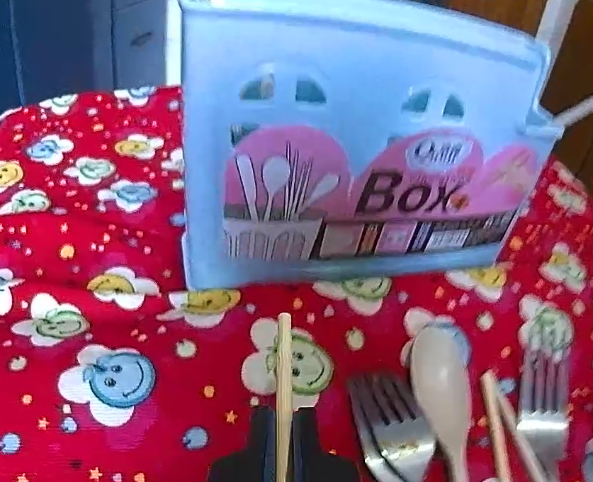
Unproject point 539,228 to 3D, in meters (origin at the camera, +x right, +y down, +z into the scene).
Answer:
(0.192, -0.016, 0.311)

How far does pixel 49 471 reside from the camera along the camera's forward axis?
0.411 ft

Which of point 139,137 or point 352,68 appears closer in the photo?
point 352,68

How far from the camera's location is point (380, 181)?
181mm

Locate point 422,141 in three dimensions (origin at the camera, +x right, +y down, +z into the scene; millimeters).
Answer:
(51, -42, 172)

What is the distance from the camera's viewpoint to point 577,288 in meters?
0.235

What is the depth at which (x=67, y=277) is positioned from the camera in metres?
0.212

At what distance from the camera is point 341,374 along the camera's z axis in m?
0.176

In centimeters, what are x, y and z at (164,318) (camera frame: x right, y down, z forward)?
(-5.9, 3.4, 18.8)

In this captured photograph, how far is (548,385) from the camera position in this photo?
18.5 centimetres

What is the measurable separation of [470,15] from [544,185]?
108.4cm

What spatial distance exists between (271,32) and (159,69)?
131.8 cm

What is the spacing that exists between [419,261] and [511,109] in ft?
0.307

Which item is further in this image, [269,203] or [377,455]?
[269,203]

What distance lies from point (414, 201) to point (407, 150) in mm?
30

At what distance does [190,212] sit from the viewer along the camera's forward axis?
0.611 feet

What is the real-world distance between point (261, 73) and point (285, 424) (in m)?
0.113

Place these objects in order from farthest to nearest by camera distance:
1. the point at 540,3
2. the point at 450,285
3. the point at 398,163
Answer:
the point at 540,3 → the point at 450,285 → the point at 398,163

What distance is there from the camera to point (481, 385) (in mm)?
185

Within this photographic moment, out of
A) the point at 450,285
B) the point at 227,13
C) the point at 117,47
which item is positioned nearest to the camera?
the point at 227,13

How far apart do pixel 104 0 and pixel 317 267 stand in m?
0.941

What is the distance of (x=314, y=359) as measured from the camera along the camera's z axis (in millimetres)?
178
